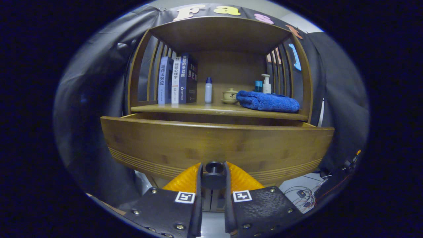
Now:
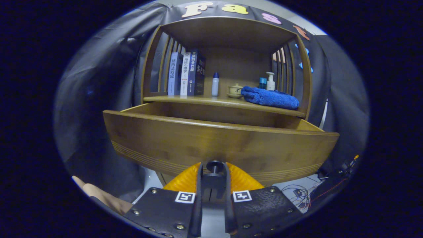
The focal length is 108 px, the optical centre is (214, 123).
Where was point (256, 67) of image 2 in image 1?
[250, 70]
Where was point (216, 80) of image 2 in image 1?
[209, 85]
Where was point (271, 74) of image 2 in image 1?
[266, 76]
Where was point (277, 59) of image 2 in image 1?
[272, 59]
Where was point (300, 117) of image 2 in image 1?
[303, 120]
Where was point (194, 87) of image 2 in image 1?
[186, 94]
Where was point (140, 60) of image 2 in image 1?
[130, 67]
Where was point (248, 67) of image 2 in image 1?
[242, 70]
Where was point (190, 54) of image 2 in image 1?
[181, 58]
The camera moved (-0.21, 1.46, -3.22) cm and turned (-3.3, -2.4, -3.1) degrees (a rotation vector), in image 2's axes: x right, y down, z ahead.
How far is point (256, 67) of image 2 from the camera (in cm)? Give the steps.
In image 1: (250, 70)
Lens distortion: too large to triangulate
Depth by eye ~ 51.0 cm
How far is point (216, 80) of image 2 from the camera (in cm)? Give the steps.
In image 1: (209, 85)
Lens distortion: too large to triangulate
Depth by eye ~ 47.4 cm
